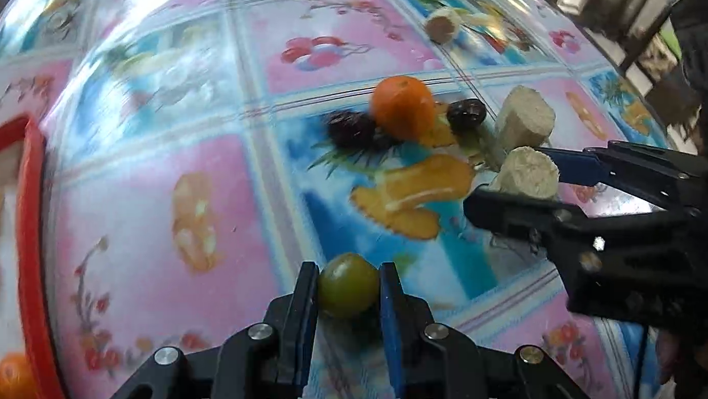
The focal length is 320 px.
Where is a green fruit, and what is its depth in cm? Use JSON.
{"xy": [350, 281], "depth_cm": 10.8}
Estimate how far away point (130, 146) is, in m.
0.15
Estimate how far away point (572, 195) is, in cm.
17.0
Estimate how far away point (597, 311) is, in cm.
6.9
